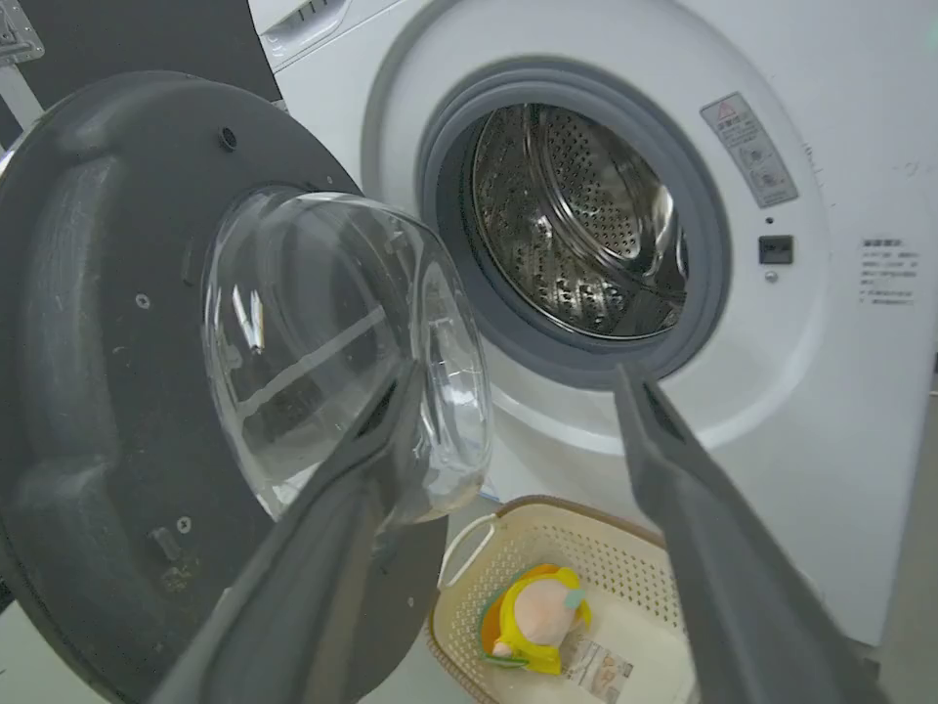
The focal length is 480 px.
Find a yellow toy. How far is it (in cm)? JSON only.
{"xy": [539, 609], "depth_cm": 53.6}
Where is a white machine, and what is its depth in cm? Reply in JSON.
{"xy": [669, 162], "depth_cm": 34.8}
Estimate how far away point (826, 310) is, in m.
0.329
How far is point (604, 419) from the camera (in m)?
0.565
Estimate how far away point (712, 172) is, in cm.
33.8
